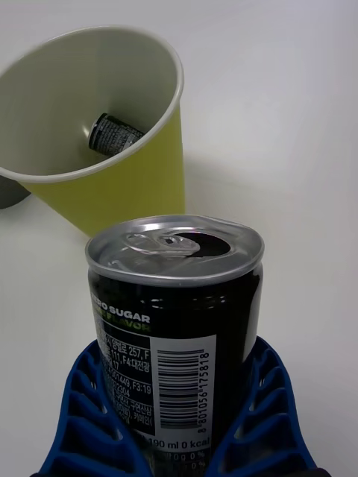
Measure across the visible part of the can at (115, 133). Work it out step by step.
Real size ≈ 4.9 cm
Endpoints: (105, 154), (123, 121)
Size in pixels = √((123 - 105)² + (154 - 121)²) = 38 px
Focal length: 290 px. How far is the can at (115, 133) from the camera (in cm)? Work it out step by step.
Distance from the camera = focal length · real size / size in pixels = 290 · 4.9 / 38 = 37.4 cm
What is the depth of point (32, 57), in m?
0.320
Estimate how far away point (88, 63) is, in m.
0.345
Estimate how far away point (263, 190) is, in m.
0.456
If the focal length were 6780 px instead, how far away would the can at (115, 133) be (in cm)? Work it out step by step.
Distance from the camera = focal length · real size / size in pixels = 6780 · 4.9 / 38 = 874.3 cm
